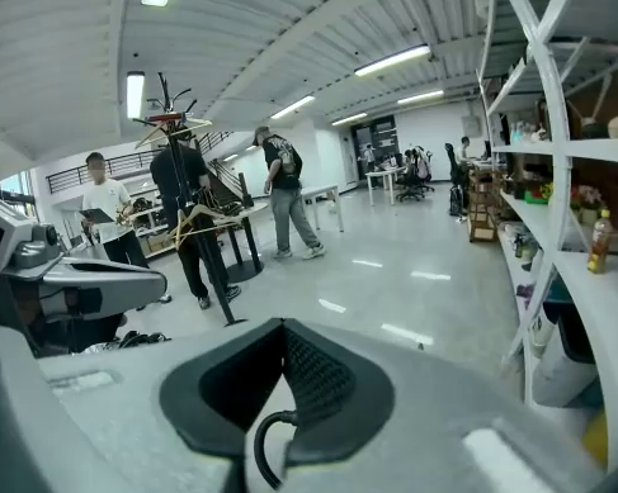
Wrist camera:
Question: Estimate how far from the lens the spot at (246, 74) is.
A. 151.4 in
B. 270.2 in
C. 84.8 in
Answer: C

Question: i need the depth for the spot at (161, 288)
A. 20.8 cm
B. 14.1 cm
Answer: B

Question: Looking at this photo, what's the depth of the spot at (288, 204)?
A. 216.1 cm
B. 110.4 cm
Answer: A

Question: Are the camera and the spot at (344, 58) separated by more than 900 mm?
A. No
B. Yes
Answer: B

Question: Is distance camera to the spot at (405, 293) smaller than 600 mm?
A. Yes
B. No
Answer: B

